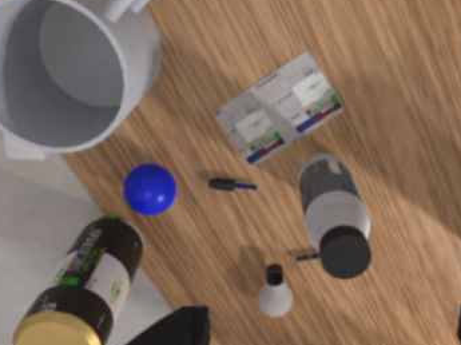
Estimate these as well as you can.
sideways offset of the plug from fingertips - Left by 2.2 in
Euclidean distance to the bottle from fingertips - 6.6 in
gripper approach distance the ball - 8.6 in
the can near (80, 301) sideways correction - Left by 5.5 in
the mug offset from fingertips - Left by 6.7 in, then up by 1.1 in, then forward by 9.9 in
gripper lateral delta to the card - Left by 0.6 in
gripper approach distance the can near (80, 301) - 5.5 in
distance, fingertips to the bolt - 11.3 in
